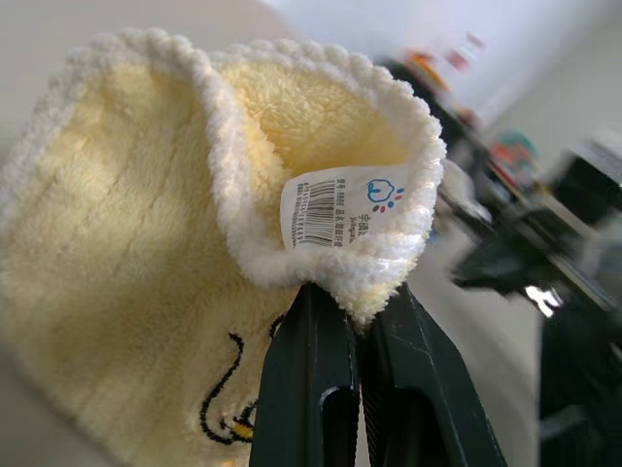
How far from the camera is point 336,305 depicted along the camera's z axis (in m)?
0.067

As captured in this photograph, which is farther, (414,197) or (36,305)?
(36,305)

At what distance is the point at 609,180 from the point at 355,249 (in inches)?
8.79

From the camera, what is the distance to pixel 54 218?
0.376 feet

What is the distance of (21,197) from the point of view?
0.114m

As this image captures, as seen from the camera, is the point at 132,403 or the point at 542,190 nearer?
the point at 132,403

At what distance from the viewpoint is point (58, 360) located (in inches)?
4.80

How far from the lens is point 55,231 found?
0.376 ft

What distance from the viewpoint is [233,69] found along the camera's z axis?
0.107 metres

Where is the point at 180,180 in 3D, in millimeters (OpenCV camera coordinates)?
(-39, -16, 112)

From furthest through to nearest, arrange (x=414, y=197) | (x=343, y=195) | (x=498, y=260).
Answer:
(x=498, y=260), (x=343, y=195), (x=414, y=197)

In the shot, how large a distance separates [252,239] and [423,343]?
0.044m

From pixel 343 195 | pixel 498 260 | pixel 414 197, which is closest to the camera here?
pixel 414 197

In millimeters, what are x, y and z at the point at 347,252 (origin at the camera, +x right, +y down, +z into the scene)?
(7, 3, 71)

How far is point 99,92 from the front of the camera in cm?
10.9

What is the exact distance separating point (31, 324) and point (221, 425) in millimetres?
70

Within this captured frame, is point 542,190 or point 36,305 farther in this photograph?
point 542,190

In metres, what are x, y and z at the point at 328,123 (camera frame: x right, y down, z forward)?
(0.005, -0.032, 0.111)

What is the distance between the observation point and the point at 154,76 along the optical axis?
10.7 centimetres

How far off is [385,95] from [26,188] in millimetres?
109

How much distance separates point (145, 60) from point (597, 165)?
0.802 feet

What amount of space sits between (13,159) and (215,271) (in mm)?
72

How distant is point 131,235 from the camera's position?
0.377 feet
